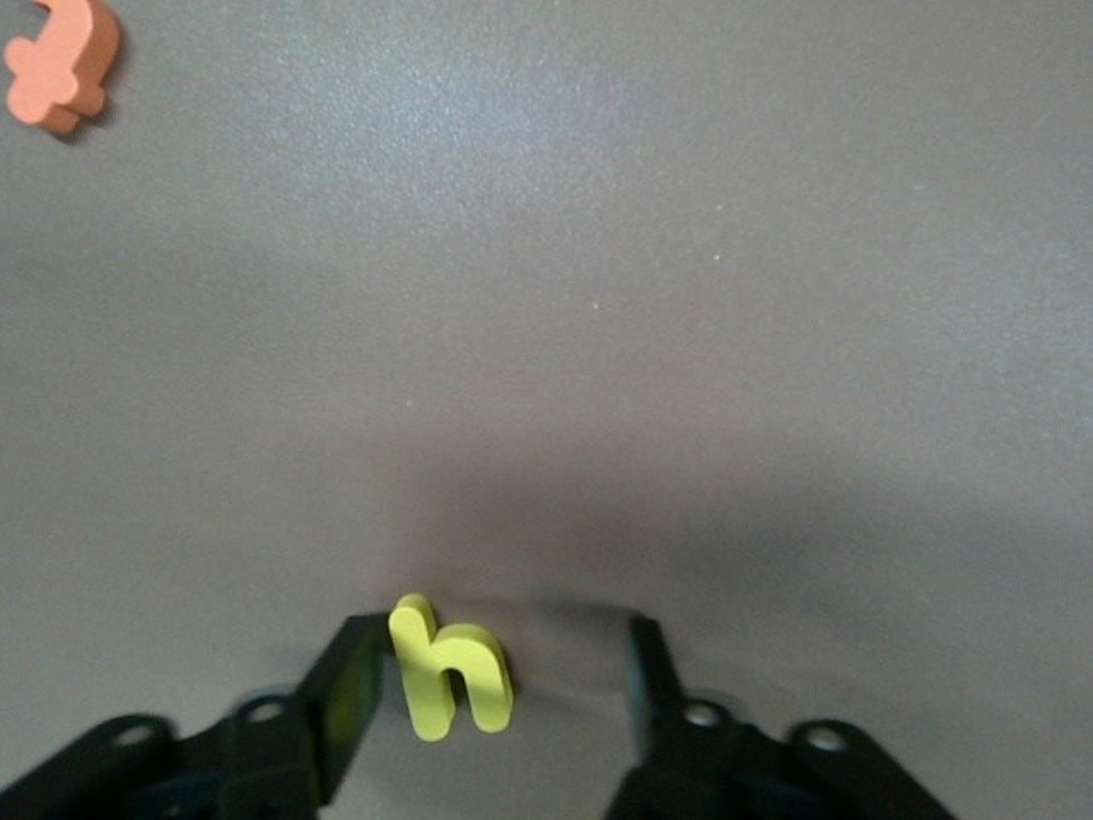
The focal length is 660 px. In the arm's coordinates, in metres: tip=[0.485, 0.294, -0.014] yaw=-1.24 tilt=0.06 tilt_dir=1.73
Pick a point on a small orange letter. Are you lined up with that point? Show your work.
Small orange letter: pixel (58, 69)
Spot straight below the gripper: (507, 653)
Gap right in the picture ≈ -0.091 m
Gap up in the picture ≈ 0.135 m
Picture right, in the arm's axes = (cos(yaw), sin(yaw)) = (cos(-1.24), sin(-1.24)) = (0.325, -0.946)
Picture up, in the arm's axes = (-sin(yaw), cos(yaw)) = (0.946, 0.325)
Move = gap right × picture right + gap up × picture up = -0.091 × (0.325, -0.946) + 0.135 × (0.946, 0.325) = (0.098, 0.130) m
Goal = tip + move = (0.485, 0.294) + (0.098, 0.130) = (0.583, 0.424) m
Length of the move = √(0.098² + 0.130²) = 0.163 m
Lined up (within 0.02 m)? 0.163 ≥ 0.02, so no
